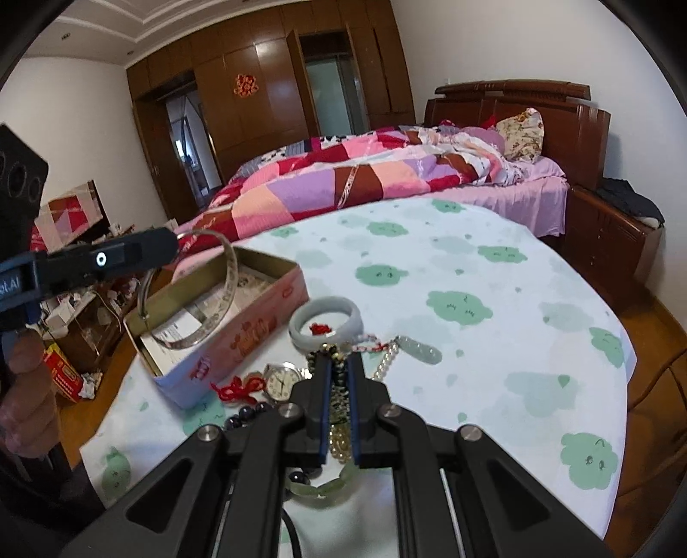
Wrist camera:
- Depth of point (450, 118) from the viewer? Report lengths in millimetres. Number only.
= 1861
- Compute the depth difference, the patchwork quilt at pixel (365, 171) minus the open tin box at pixel (275, 296). Report lengths in millimetres. Number only.
= 685
- How much distance separates the camera from the watch at pixel (281, 380)? Report lengths in millimetres. Number only.
= 212
- If I drew a straight line from the open tin box at pixel (275, 296) to the watch at pixel (281, 380), how long would it be? Report lengths in millimetres. Number only.
= 92
- Is it more than 470 mm from the camera to point (364, 175)? (yes/no)
= Yes.
- please estimate depth for the jade pendant at pixel (423, 350)
Report lengths in millimetres. Number only.
= 220
- What's the as-the-crow-flies distance from the jade pendant at pixel (423, 350) to the patchwork quilt at pixel (365, 171)? Report lengths in millimetres. Number only.
= 905
